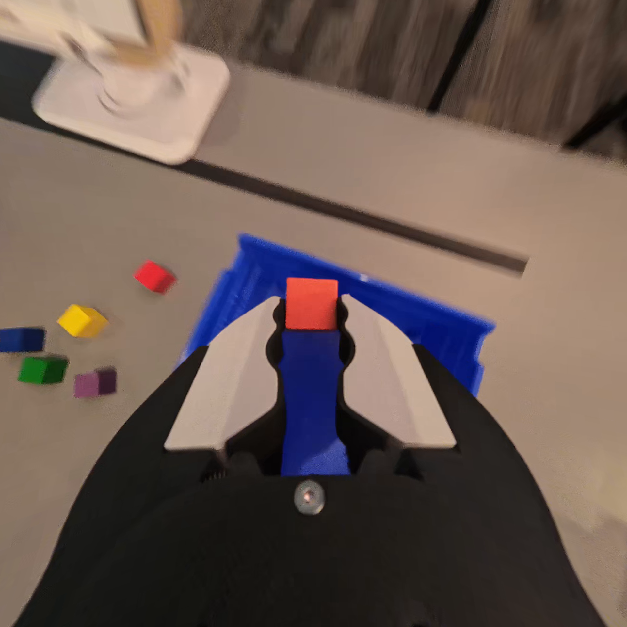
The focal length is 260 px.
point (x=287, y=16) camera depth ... 126.4 cm
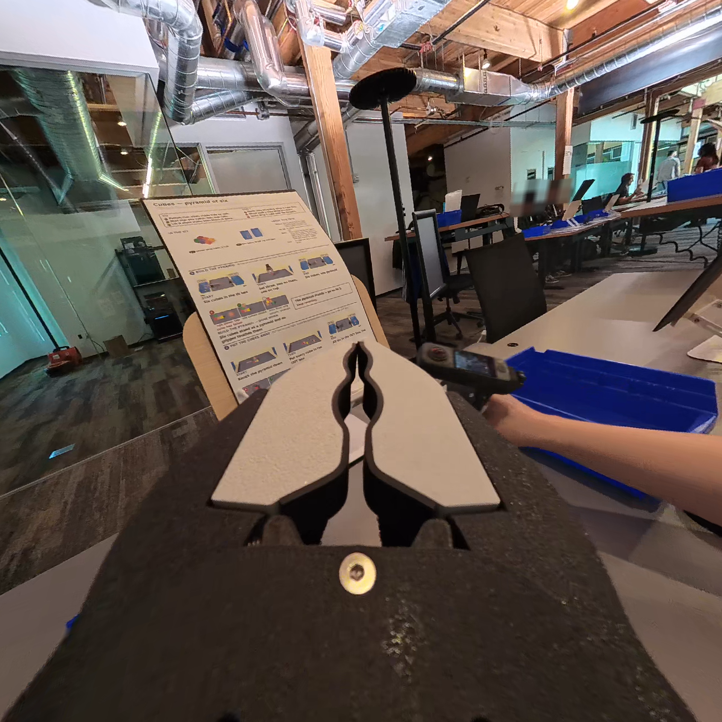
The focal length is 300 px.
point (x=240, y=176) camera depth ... 367.2 cm
